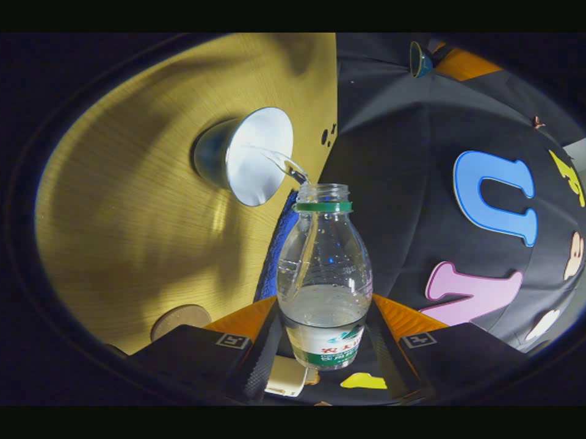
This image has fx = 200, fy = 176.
Input: Estimate how far from the lens pixel <317, 355> is. Reply in plain English.
Output: That's 108 mm.
Input: How far is pixel <422, 152> from me, looking through this camera? Reply in plain English.
Output: Around 538 mm.
Input: From the camera's viewpoint, is pixel <431, 335> closer in than pixel <446, 245>? Answer yes or no.
Output: yes
Input: Which object has the greater depth, pixel <399, 149> or pixel <403, 364>? Reply in plain English.
Output: Pixel <399, 149>, I'd say.
Input: Tell me the distance from the camera to pixel <414, 241>. Reply in plain English.
Output: About 457 mm.
Input: Not the pixel distance, the real one: how far is pixel <422, 152> from pixel <399, 149>? Reply in plain English.
Output: Roughly 80 mm in a straight line.
